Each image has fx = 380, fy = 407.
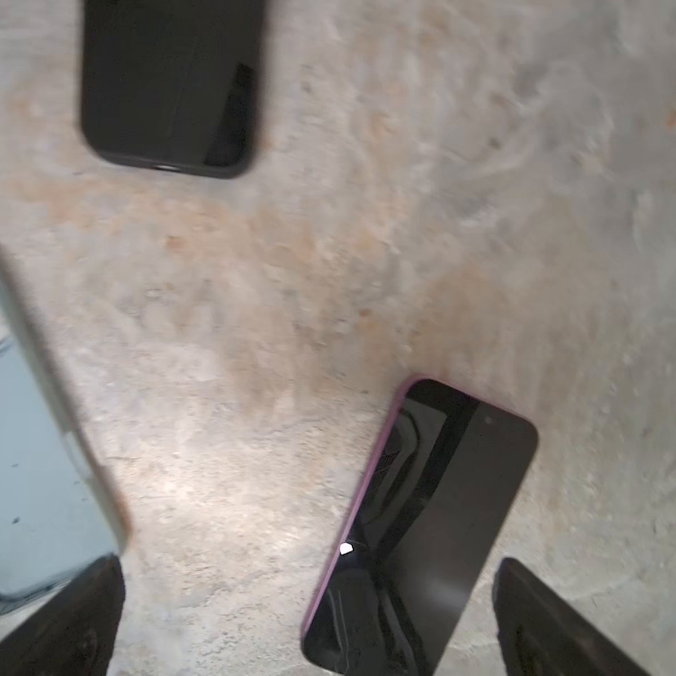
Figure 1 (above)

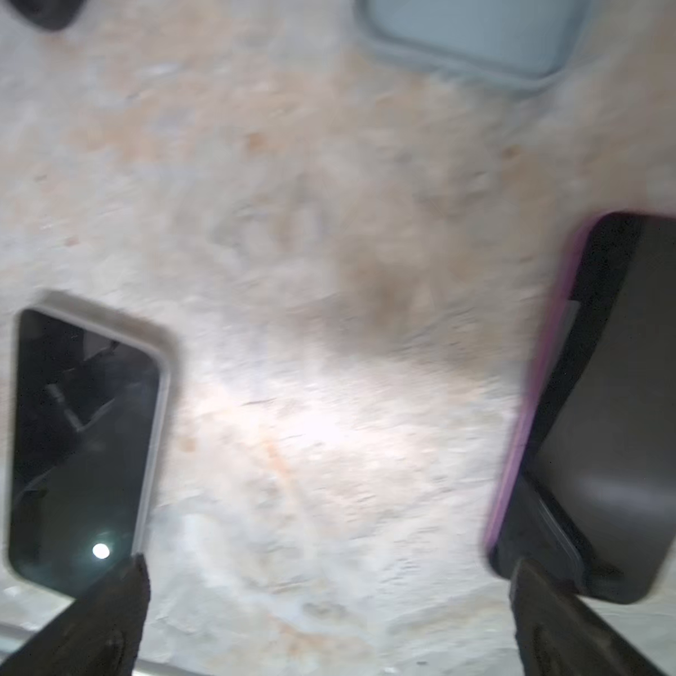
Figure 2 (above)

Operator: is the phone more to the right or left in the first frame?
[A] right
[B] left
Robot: [A]
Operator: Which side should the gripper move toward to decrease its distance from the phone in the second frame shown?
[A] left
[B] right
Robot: [B]
